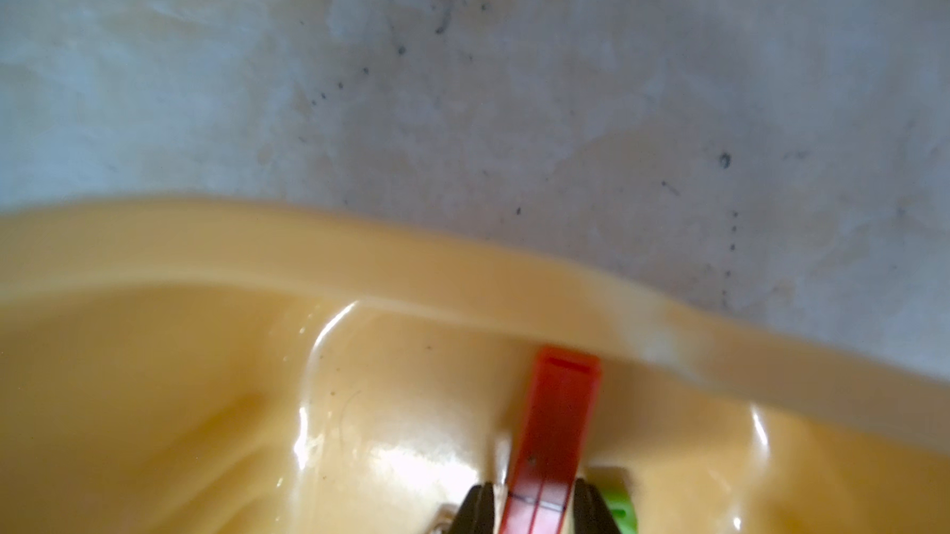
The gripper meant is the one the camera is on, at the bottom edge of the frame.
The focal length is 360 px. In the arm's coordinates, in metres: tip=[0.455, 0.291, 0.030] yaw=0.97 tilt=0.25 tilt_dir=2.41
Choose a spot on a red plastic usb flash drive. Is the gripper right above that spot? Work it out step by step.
Red plastic usb flash drive: pixel (566, 372)
Spot straight below the gripper: (519, 500)
Offset right in the picture ≈ 0.011 m
Offset up in the picture ≈ 0.035 m
Picture right, in the arm's axes = (cos(yaw), sin(yaw)) = (cos(0.97), sin(0.97)) = (0.565, 0.825)
Picture up, in the arm's axes = (-sin(yaw), cos(yaw)) = (-0.825, 0.565)
Move = offset right × picture right + offset up × picture up = 0.011 × (0.565, 0.825) + 0.035 × (-0.825, 0.565) = (-0.023, 0.029) m
New position = tip + move = (0.455, 0.291) + (-0.023, 0.029) = (0.432, 0.320) m
Distance to move = √((-0.023)² + 0.029²) = 0.037 m
Lined up (within 0.02 m)? 0.037 ≥ 0.02, so no
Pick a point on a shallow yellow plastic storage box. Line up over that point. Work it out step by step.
Shallow yellow plastic storage box: pixel (268, 448)
Spot straight below the gripper: (519, 500)
Offset right in the picture ≈ -0.068 m
Offset up in the picture ≈ 0.014 m
Picture right, in the arm's axes = (cos(yaw), sin(yaw)) = (cos(0.97), sin(0.97)) = (0.565, 0.825)
Picture up, in the arm's axes = (-sin(yaw), cos(yaw)) = (-0.825, 0.565)
Move = offset right × picture right + offset up × picture up = -0.068 × (0.565, 0.825) + 0.014 × (-0.825, 0.565) = (-0.050, -0.048) m
New position = tip + move = (0.455, 0.291) + (-0.050, -0.048) = (0.405, 0.243) m
Distance to move = √((-0.050)² + (-0.048)²) = 0.069 m
Already lined up (within 0.02 m)? 0.069 ≥ 0.02, so no
